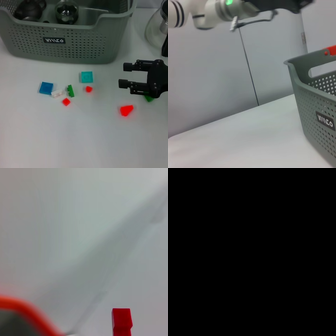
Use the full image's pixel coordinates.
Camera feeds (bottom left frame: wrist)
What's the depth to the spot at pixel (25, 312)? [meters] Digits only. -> 0.483
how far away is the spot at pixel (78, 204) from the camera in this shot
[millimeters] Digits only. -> 457
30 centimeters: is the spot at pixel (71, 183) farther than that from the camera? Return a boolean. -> true
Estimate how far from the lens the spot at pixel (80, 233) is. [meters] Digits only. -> 0.526
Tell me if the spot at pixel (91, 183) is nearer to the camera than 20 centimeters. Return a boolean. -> false
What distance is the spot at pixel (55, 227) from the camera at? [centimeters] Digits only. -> 43.4
